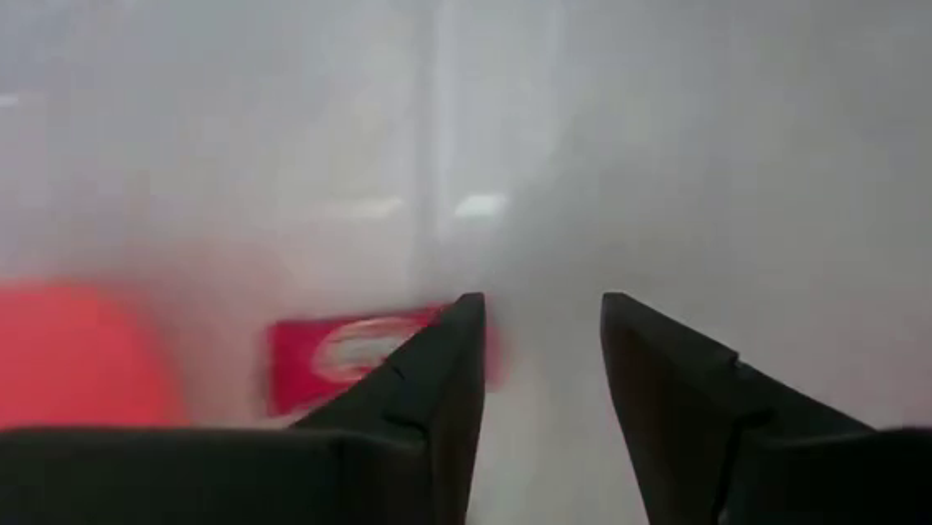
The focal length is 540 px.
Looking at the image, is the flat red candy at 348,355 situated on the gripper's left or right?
left
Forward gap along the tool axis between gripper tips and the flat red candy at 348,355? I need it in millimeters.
76 mm
